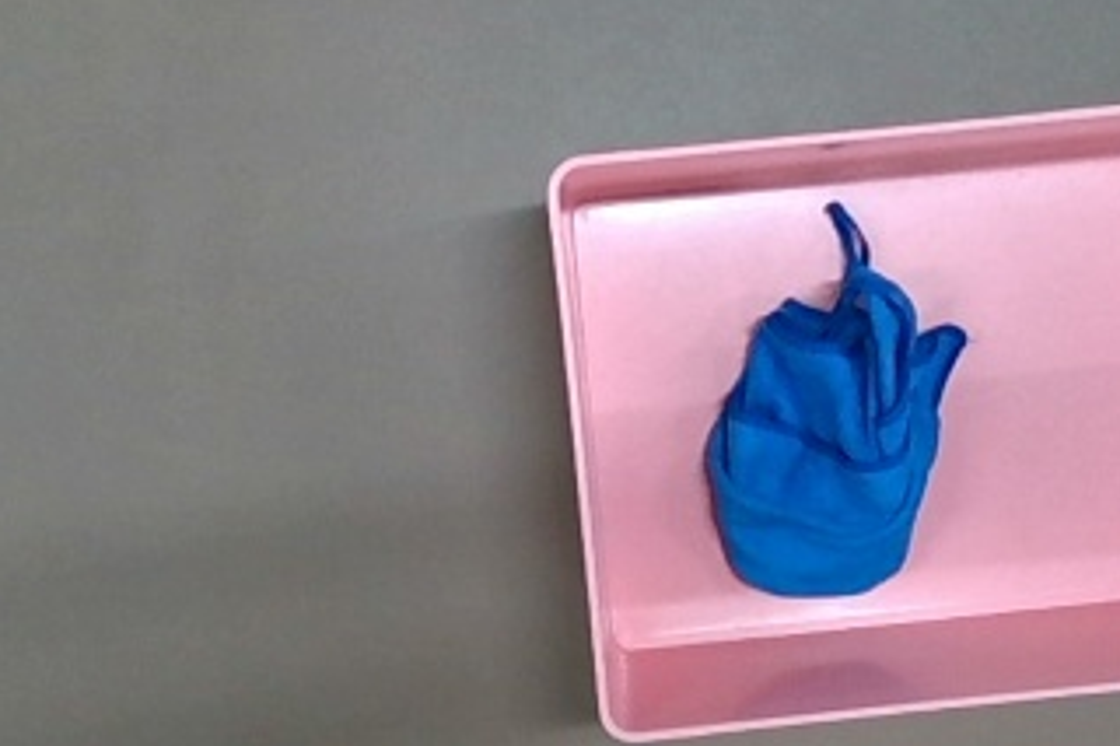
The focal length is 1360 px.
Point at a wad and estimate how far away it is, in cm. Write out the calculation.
Pixel: (827, 443)
Edge pixels: (780, 593), (874, 266)
Size in pixels = sqrt((874 - 780)^2 + (593 - 266)^2) = 340 px
Physical size: about 15.7 cm
Distance = focal length * physical size / size in pixels = 1360 * 15.7 / 340 = 62.8 cm
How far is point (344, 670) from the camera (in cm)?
66.1
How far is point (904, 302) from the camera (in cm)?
61.0
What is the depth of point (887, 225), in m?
0.629
